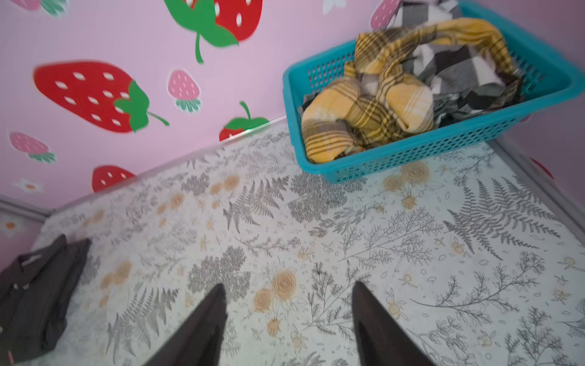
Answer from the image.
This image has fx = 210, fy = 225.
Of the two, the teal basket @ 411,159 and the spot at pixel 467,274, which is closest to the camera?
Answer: the spot at pixel 467,274
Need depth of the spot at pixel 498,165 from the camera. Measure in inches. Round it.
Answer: 12 inches
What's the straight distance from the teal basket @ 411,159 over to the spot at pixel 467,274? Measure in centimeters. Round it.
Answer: 17 centimeters
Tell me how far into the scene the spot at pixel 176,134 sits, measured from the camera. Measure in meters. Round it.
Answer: 0.54 meters
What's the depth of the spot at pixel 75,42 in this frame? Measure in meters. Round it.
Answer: 0.36 meters
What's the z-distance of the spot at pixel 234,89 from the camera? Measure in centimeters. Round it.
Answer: 47 centimeters
